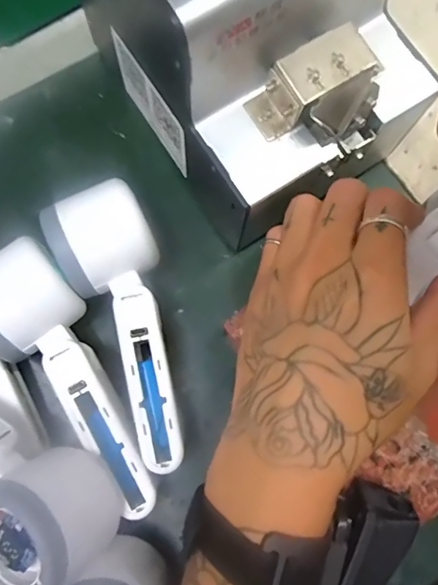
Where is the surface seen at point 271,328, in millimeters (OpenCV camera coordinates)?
(24, 17, 224)

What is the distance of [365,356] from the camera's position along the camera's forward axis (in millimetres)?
202

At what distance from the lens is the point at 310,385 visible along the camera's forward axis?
20.8 centimetres

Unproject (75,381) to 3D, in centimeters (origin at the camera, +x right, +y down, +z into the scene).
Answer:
(-7.8, 4.9, 26.1)

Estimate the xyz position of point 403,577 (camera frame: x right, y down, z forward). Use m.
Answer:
(0.106, 0.163, 0.280)

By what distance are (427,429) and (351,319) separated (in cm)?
9.9

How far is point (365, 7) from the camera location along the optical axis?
26.5 cm

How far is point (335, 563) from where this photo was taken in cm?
22.3

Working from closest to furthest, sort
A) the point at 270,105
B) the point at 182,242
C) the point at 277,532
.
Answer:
the point at 277,532, the point at 270,105, the point at 182,242

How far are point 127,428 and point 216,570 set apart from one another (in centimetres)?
8.4

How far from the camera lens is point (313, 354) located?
208 mm

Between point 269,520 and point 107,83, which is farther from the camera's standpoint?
point 107,83

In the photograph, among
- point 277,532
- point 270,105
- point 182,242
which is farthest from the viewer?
point 182,242

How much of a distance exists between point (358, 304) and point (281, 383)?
0.154 ft

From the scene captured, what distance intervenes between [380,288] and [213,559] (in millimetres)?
137

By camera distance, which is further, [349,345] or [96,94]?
[96,94]

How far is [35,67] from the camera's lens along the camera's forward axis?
0.338 m

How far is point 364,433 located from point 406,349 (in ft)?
0.130

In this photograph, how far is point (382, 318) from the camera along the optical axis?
202 millimetres

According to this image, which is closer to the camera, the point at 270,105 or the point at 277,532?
the point at 277,532

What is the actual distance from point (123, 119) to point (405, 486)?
288 mm

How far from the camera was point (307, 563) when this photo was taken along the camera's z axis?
7.95 inches

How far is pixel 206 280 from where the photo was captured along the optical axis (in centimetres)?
31.7
